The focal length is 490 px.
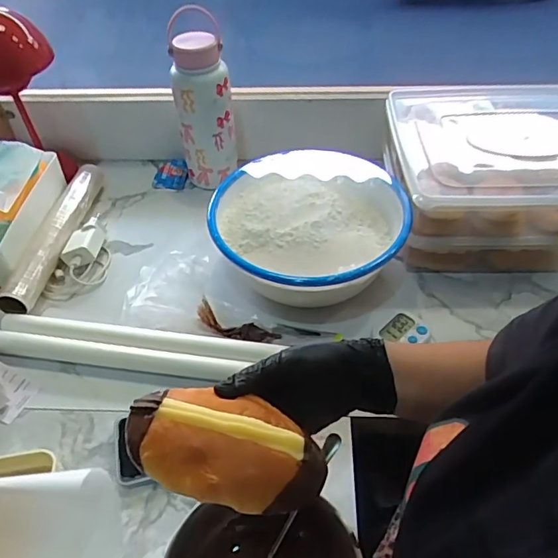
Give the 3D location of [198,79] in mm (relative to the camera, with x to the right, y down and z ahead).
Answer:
(-113, -281, 689)

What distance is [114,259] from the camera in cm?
72.6

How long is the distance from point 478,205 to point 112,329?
467mm

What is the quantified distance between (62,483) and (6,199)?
0.420 metres

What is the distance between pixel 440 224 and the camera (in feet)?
2.019

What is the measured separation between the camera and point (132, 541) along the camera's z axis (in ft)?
1.544

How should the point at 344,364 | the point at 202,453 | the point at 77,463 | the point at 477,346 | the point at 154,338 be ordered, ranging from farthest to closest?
the point at 154,338
the point at 77,463
the point at 477,346
the point at 344,364
the point at 202,453

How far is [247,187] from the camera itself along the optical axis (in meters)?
0.695

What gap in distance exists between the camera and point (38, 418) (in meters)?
0.555

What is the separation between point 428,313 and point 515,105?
377mm

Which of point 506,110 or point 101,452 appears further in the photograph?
point 506,110

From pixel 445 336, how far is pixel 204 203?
43.3 cm

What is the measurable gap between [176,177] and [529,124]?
580mm

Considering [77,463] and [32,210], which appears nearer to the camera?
[77,463]

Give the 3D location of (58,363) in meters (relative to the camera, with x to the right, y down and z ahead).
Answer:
(-0.269, 0.103, 0.599)

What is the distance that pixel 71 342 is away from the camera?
23.36 inches

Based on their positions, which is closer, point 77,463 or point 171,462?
point 171,462

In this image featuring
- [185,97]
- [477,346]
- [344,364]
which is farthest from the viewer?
[185,97]

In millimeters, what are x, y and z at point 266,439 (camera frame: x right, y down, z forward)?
(-8, 104, 318)

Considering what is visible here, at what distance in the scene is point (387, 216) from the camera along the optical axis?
27.33 inches

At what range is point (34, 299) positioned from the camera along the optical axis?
0.639 metres

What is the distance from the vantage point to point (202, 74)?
27.15 inches

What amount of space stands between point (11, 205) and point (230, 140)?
33.5 cm
